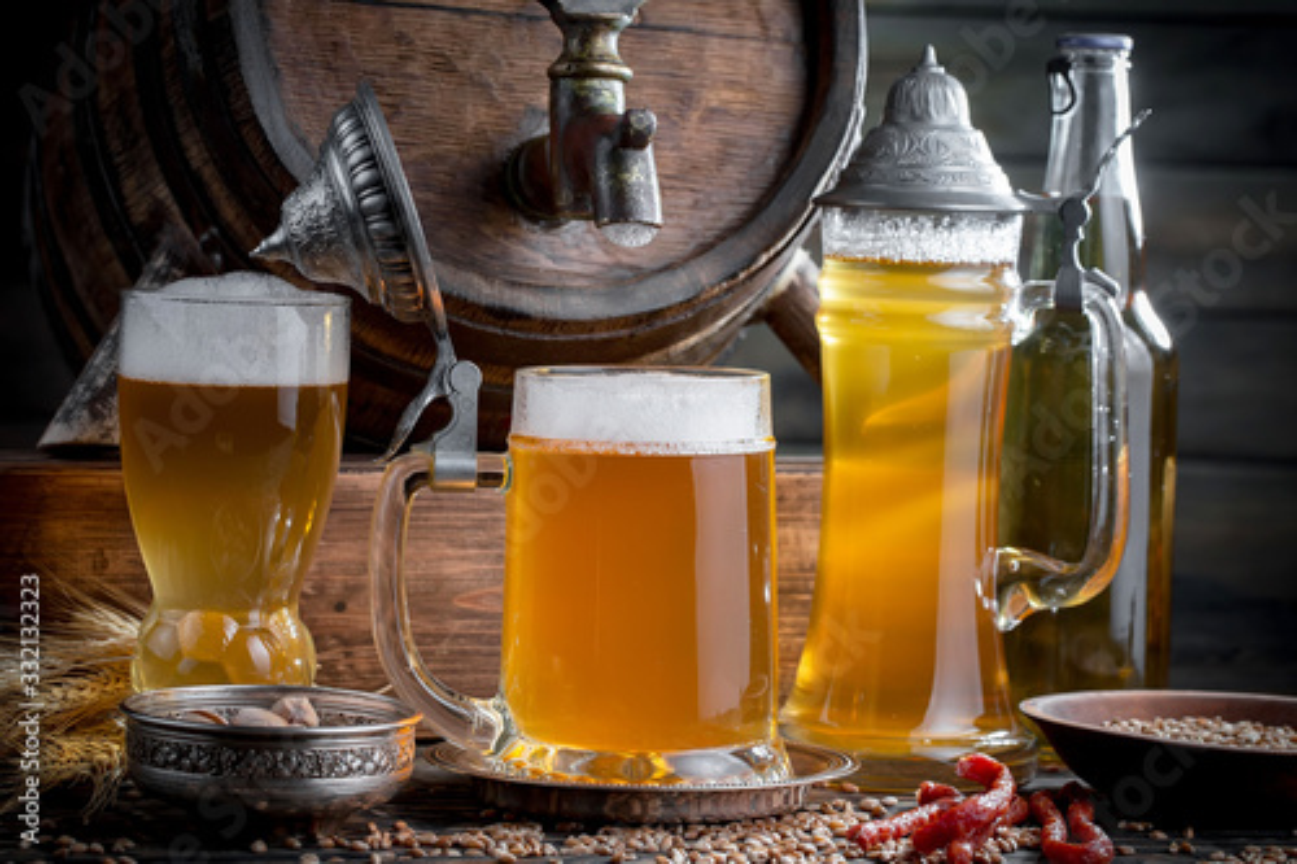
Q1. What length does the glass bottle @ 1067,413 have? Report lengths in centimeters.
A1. 26.8 centimeters

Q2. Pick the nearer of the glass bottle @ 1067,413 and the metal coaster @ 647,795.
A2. the metal coaster

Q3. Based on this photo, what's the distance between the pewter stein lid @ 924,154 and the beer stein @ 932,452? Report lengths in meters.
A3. 0.112 meters

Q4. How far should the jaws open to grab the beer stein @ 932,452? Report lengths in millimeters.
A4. 111 millimeters

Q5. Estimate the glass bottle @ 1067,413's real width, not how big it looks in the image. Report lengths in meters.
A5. 0.066 meters

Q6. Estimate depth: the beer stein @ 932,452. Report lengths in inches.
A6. 38.7 inches

